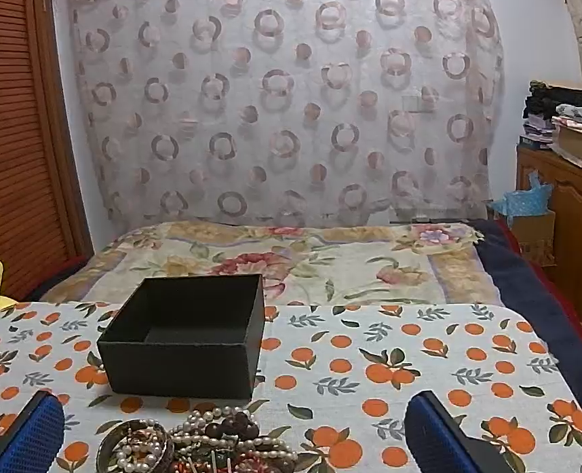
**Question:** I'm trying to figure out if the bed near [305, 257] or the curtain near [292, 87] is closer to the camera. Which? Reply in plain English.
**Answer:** The closer one is the bed.

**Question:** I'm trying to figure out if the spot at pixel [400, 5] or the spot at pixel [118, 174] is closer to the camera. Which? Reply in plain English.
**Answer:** The closer one is the spot at pixel [400, 5].

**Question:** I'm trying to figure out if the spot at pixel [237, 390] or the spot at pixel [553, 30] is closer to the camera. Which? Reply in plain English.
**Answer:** The closer one is the spot at pixel [237, 390].

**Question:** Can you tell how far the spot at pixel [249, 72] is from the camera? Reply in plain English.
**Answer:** Around 2.07 m.

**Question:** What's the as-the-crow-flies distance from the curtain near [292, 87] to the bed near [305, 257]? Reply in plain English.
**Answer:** I'd say 1.13 m.

